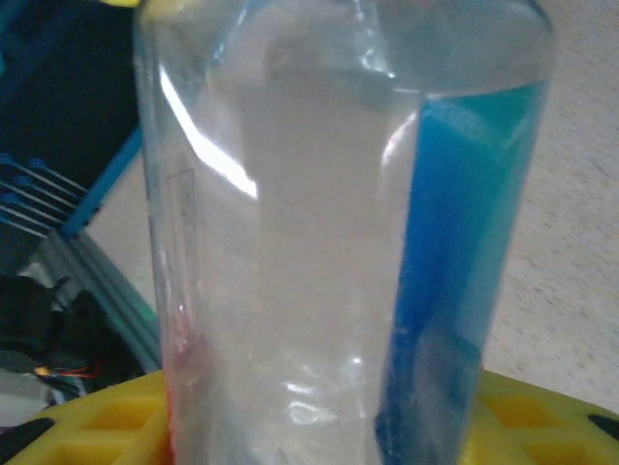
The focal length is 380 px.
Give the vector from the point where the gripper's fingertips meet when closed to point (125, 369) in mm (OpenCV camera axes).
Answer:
(-225, 125, 359)

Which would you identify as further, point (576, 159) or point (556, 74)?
point (556, 74)

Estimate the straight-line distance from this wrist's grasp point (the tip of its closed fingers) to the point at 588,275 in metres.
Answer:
0.269

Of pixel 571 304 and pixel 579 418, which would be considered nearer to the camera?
pixel 579 418

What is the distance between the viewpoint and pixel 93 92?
0.656 meters

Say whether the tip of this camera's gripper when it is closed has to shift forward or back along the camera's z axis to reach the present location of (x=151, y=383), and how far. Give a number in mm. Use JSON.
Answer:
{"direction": "back", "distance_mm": 17}

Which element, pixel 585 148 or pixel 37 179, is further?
pixel 37 179

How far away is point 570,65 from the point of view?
34.9 centimetres

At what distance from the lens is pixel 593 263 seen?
0.274 m

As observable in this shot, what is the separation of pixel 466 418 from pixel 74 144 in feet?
2.546

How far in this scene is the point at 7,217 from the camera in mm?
641

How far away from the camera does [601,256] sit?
274mm

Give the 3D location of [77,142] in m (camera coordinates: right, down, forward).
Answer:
(-0.417, -0.167, 0.671)

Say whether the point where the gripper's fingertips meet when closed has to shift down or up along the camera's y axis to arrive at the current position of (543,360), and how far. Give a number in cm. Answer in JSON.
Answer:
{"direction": "down", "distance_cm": 5.3}

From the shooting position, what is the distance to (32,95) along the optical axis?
1.965 feet

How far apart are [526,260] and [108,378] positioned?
1.544 ft

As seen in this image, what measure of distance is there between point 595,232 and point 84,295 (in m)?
0.605

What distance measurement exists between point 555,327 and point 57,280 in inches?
26.87

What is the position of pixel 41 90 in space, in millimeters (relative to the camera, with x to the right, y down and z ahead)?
(-435, -235, 604)

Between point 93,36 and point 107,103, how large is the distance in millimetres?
108

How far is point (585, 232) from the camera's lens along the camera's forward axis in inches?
11.22

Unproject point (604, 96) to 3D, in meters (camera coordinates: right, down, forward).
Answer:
(0.253, -0.120, 0.323)

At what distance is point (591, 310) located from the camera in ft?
0.863

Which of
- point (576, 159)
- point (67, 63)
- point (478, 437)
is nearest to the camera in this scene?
point (478, 437)

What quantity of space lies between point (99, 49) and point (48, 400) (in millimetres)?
555

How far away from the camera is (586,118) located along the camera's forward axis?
32.2cm

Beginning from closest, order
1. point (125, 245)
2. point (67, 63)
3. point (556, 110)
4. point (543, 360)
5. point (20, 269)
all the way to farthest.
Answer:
point (543, 360) → point (556, 110) → point (125, 245) → point (67, 63) → point (20, 269)
